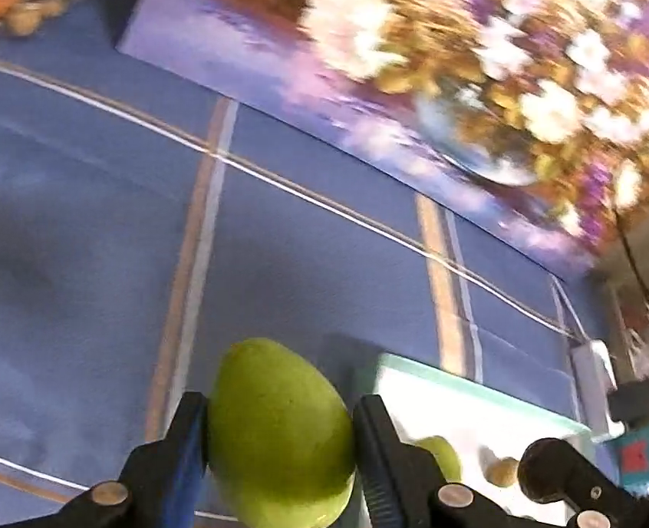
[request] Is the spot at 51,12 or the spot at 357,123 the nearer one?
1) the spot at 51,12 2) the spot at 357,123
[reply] 1
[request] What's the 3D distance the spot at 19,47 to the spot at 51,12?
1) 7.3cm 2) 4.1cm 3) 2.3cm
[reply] 2
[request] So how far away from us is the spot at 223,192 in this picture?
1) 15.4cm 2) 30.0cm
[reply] 2
